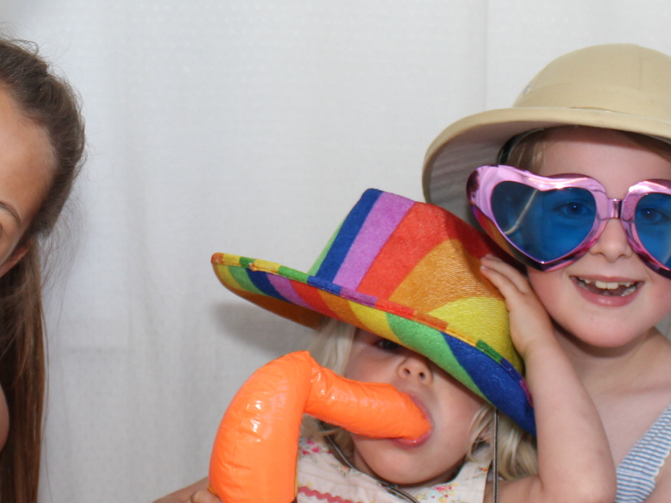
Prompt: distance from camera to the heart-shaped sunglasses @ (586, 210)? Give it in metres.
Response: 1.140 metres

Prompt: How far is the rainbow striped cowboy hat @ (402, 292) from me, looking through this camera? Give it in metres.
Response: 1.220 metres

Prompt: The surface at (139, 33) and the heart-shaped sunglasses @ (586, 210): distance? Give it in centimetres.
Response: 52.6 centimetres

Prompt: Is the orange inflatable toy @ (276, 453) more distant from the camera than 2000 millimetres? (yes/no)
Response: no

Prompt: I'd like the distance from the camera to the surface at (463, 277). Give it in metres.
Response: 1.231 metres

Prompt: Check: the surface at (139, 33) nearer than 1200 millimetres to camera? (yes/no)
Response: no

